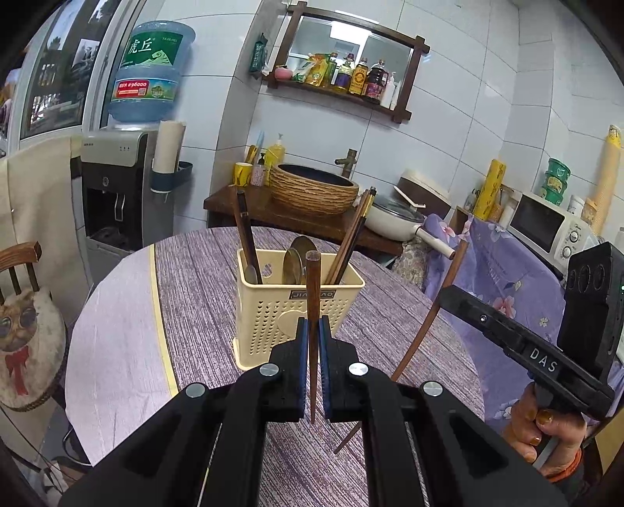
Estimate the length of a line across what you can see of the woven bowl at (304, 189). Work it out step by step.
Physical span: about 33.9 cm
Opposite edges: (269, 180), (353, 202)
Span in the image = sqrt((353 - 269)^2 + (202 - 180)^2) = 87 px
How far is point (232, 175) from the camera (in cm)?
105.8
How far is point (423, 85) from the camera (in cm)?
93.2
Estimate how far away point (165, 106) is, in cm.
58.2
